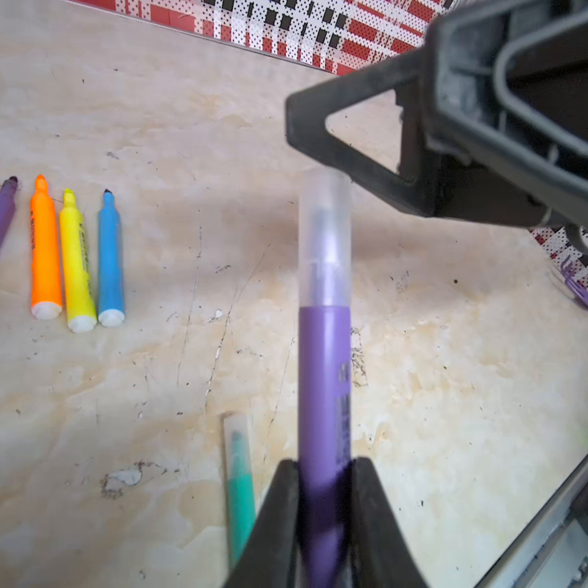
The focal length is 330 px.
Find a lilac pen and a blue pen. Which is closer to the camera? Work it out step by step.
Lilac pen: pixel (322, 205), depth ≈ 9.4 cm
Blue pen: pixel (110, 221), depth ≈ 26.1 cm
Compare the depths: 9.4 < 26.1
Closer: lilac pen
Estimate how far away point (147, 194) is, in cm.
30.6
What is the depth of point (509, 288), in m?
0.484
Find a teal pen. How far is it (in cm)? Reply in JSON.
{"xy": [240, 495], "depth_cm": 20.1}
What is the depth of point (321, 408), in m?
0.083
